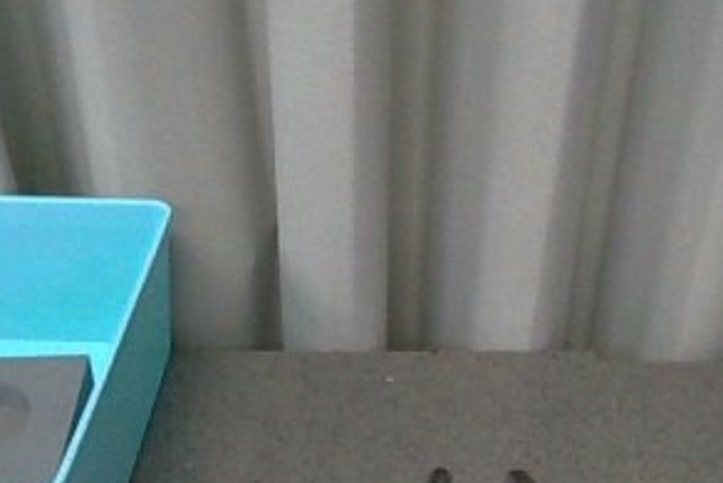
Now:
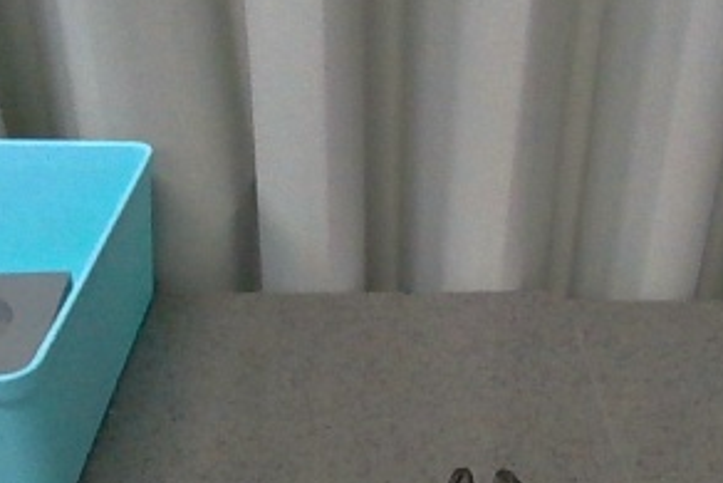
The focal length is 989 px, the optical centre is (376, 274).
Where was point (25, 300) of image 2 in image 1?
[43, 390]
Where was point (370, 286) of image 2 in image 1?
[393, 343]
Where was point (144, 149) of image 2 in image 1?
[164, 209]
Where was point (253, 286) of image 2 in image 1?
[273, 342]
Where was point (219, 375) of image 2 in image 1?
[241, 449]
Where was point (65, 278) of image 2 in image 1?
[84, 365]
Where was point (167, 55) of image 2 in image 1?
[186, 110]
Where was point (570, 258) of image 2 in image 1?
[601, 313]
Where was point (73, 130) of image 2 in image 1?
[87, 182]
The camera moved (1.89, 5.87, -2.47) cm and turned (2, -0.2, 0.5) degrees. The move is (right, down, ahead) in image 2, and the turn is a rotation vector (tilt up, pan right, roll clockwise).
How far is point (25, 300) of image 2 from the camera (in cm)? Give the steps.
In image 1: (43, 390)
Lens distortion: small
Corrected for the turn = (43, 390) rotated by (-2, 0.2, -0.5) degrees = (46, 428)
Parallax in y = 428 - 300 = 128 px
Pixels from centre = 428 - 274 = 154 px
Depth = (focal length × move down - pixels from centre × move ahead) / parallax = (989 × 5.87 - 154 × (-2.47)) / 128 = (5805.43 - (-380.38)) / 128 = 6185.81 / 128 = 48.3 cm
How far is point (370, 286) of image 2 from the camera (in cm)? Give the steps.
In image 1: (393, 343)
Lens distortion: small
Corrected for the turn = (393, 343) rotated by (-2, 0.2, -0.5) degrees = (397, 378)
Parallax in y = 378 - 286 = 92 px
Pixels from centre = 378 - 274 = 104 px
Depth = (focal length × move down - pixels from centre × move ahead) / parallax = (989 × 5.87 - 104 × (-2.47)) / 92 = (5805.43 - (-256.88)) / 92 = 6062.31 / 92 = 65.9 cm
